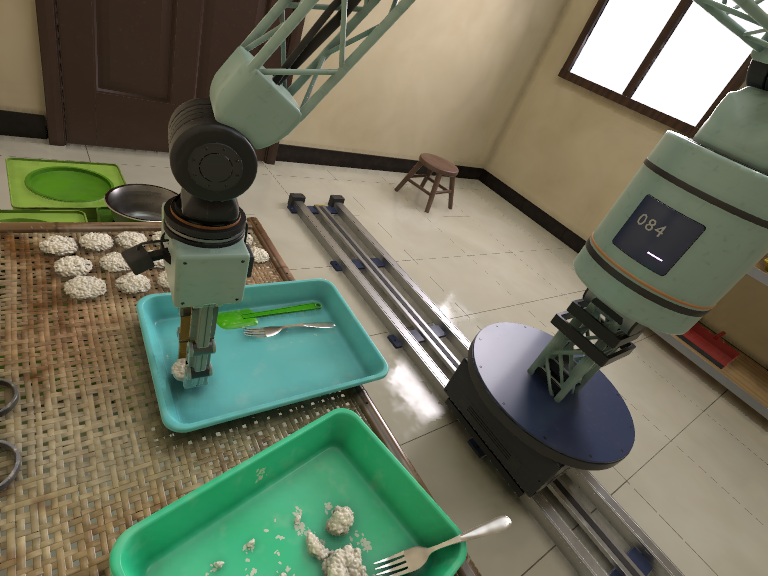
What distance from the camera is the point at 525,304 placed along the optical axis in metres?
2.072

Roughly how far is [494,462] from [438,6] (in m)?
2.359

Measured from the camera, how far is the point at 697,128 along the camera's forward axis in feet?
7.560

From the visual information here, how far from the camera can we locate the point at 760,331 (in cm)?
221.8

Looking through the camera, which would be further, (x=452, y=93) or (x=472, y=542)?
(x=452, y=93)

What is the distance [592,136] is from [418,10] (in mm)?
1377

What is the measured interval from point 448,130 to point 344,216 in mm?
1344

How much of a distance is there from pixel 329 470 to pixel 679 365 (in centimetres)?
217.6

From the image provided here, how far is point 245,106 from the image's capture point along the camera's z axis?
40.4 cm

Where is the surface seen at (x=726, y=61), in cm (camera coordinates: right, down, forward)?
(179.3, -118.6, 221.2)

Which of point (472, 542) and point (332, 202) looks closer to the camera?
point (472, 542)

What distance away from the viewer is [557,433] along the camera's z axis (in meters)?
1.038

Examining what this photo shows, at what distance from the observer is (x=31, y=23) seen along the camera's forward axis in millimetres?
1534

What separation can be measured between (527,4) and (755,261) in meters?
2.539

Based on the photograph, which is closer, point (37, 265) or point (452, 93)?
point (37, 265)

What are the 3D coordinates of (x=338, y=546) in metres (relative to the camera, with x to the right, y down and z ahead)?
(-0.058, 0.329, 0.537)

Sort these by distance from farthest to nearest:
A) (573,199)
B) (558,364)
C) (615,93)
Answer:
(573,199), (615,93), (558,364)

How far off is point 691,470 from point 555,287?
1075 mm

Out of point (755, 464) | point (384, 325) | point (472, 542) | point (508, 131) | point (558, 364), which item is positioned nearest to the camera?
point (472, 542)

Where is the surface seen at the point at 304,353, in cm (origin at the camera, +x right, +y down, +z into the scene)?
(-14.7, 12.1, 78.1)

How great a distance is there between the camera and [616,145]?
2672mm

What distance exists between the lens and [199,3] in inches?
67.89

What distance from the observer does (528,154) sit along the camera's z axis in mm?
3151
